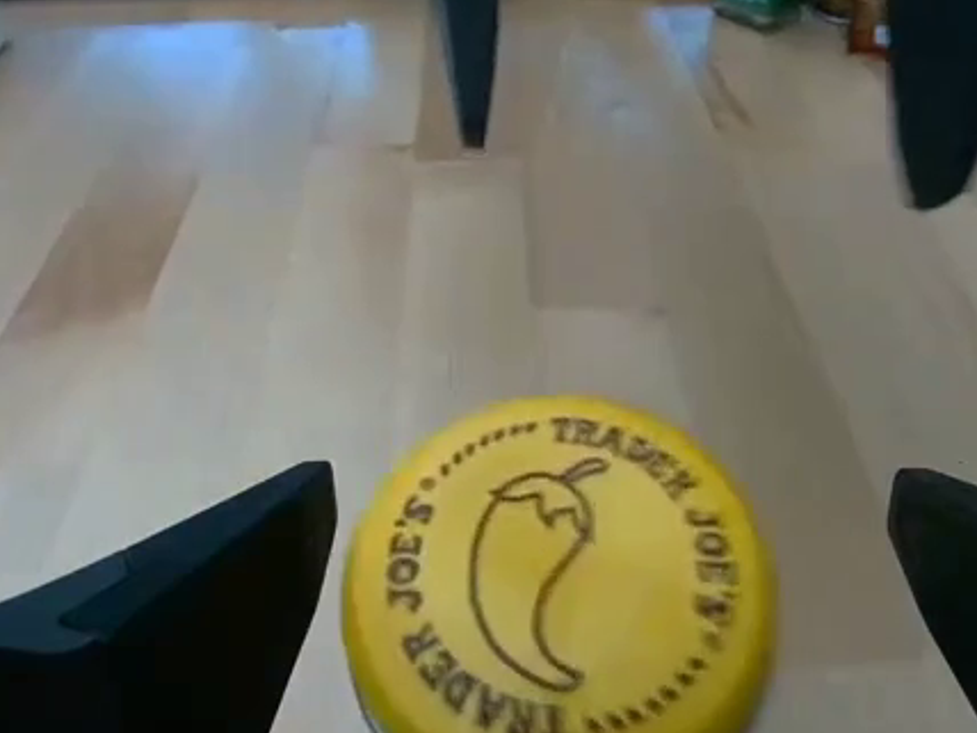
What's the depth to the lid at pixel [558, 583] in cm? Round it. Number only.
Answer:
8
